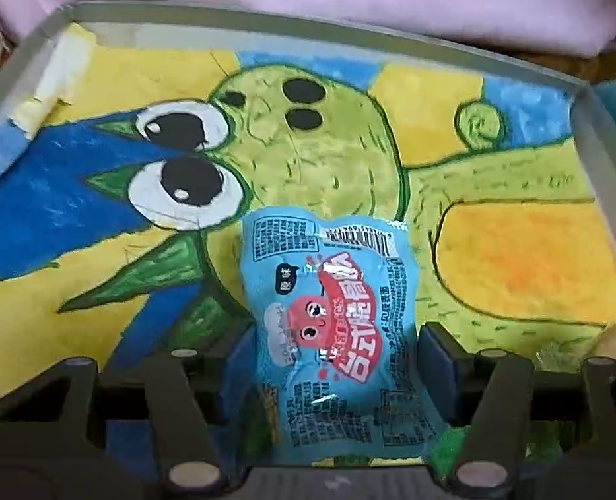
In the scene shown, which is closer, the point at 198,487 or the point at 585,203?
the point at 198,487

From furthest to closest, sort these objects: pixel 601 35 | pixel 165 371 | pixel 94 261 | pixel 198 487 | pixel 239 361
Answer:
pixel 601 35 → pixel 94 261 → pixel 239 361 → pixel 165 371 → pixel 198 487

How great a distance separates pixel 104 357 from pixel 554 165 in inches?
10.38

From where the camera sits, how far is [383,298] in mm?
148

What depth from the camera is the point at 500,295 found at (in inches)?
8.40

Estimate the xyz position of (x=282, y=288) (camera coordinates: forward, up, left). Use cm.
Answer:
(14.6, -1.2, 0.8)

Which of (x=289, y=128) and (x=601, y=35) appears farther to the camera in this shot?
(x=601, y=35)

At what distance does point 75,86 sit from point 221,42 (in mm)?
92

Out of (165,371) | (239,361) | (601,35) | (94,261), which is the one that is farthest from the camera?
(601,35)

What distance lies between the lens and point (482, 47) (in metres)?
0.307

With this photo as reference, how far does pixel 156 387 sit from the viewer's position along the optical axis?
8.8 centimetres

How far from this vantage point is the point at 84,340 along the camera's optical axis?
17.7cm

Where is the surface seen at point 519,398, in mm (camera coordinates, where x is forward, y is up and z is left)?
(80, -28, -38)

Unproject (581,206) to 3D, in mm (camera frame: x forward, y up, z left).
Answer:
(254, 23, -160)

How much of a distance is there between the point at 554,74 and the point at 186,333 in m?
0.272

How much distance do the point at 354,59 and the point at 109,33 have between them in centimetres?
15.4

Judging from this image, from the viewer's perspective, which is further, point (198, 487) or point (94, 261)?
point (94, 261)

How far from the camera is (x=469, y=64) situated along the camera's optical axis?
28.2cm

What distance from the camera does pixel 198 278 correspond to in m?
0.200

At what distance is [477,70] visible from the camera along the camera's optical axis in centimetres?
28.5

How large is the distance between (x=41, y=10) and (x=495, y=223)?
0.288m

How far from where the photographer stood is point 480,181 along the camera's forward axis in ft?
0.829

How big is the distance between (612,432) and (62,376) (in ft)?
0.327
